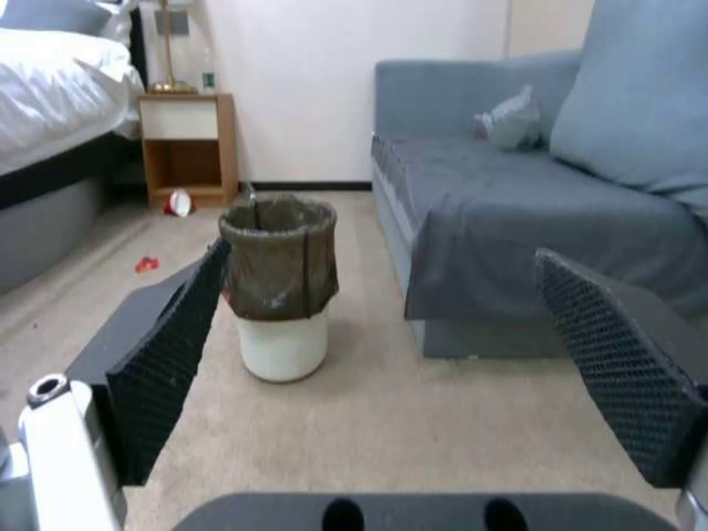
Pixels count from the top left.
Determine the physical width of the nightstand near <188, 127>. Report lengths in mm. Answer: 434 millimetres
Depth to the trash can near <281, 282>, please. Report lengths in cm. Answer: 67.8 centimetres
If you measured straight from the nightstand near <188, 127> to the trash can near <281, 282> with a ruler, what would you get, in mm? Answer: 1292 millimetres
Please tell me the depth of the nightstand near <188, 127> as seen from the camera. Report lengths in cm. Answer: 167.5 centimetres
